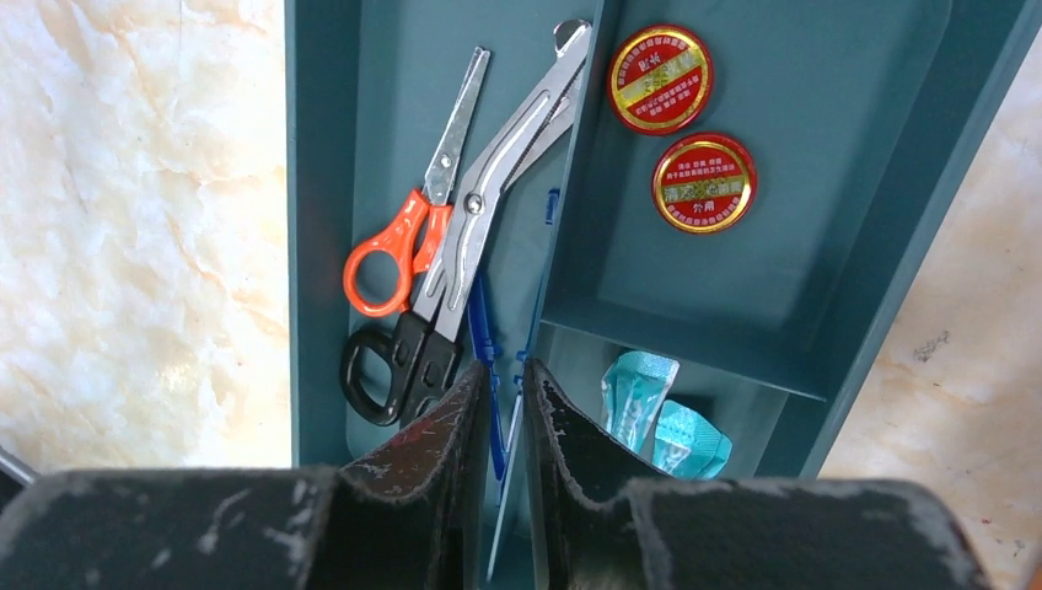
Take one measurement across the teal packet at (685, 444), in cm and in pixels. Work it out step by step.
True span: about 2.2 cm
Endpoints: (655, 429), (725, 464)
Span in pixels = sqrt((725 - 655)^2 + (464 - 429)^2) = 78 px
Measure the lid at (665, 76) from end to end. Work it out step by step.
True span: about 2.5 cm
Endpoints: (611, 104), (709, 55)
Span in pixels = sqrt((709 - 611)^2 + (104 - 55)^2) = 110 px
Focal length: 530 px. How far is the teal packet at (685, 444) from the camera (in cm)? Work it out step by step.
Depth = focal length * true span / span in pixels = 530 * 2.2 / 78 = 14.9 cm
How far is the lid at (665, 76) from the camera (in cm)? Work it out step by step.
Depth = focal length * true span / span in pixels = 530 * 2.5 / 110 = 12.0 cm
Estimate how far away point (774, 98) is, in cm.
13.1
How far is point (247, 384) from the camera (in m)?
0.222
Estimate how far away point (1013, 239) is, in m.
0.127
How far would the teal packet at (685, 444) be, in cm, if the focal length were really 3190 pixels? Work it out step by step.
Depth = focal length * true span / span in pixels = 3190 * 2.2 / 78 = 90.0 cm
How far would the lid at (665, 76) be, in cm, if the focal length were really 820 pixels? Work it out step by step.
Depth = focal length * true span / span in pixels = 820 * 2.5 / 110 = 18.6 cm
